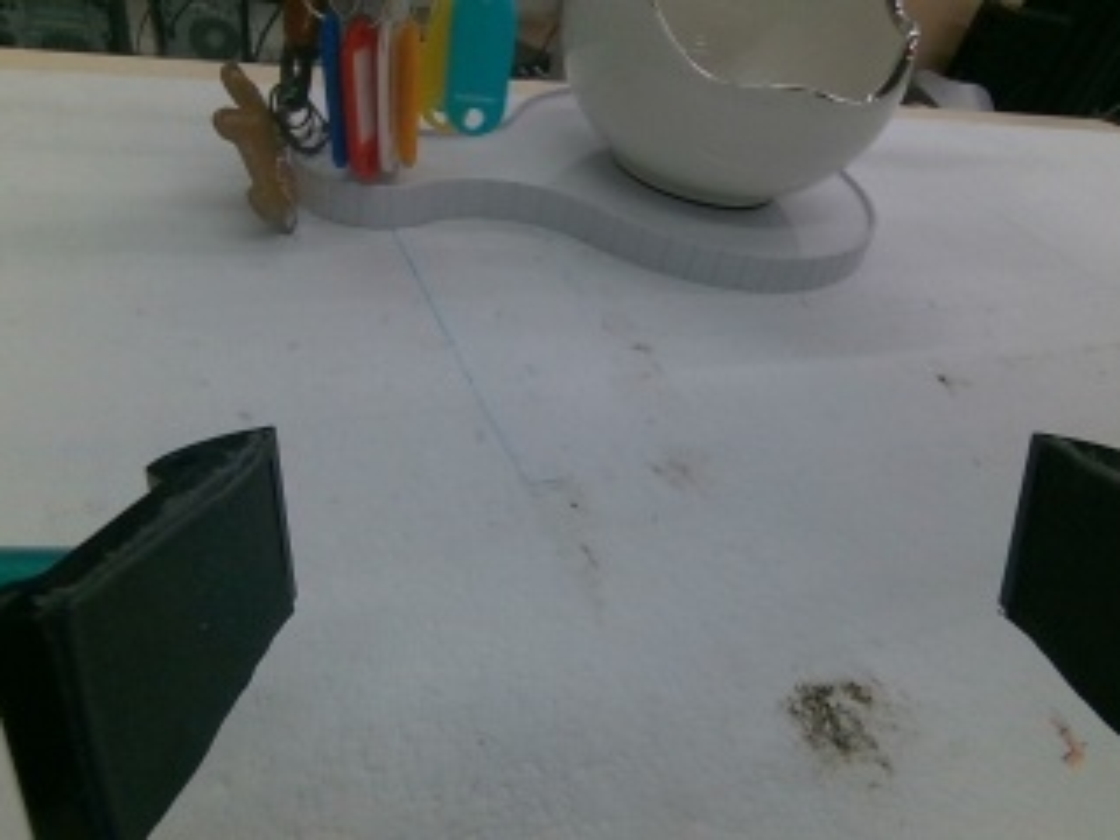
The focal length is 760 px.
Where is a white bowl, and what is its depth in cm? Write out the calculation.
Position in the image: (736, 92)
Opposite edges: (582, 103), (897, 103)
Size in pixels = 897 - 582 = 315 px
True size: about 11.5 cm
Depth = focal length * true size / size in pixels = 760 * 11.5 / 315 = 27.7 cm
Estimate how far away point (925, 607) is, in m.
0.19
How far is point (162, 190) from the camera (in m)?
0.26
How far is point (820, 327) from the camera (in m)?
0.28
